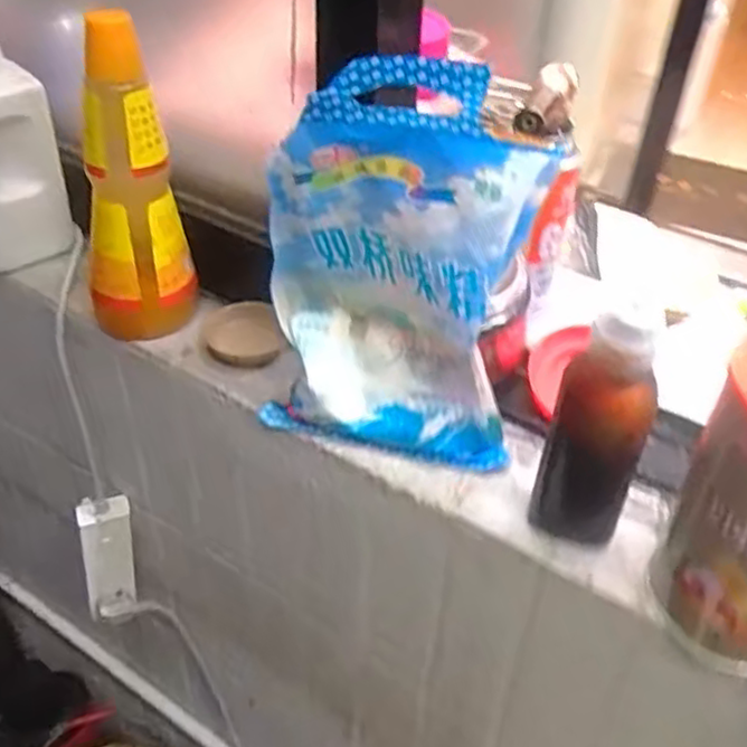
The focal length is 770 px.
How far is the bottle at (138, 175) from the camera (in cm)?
63.7
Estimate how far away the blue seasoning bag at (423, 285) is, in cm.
52.7
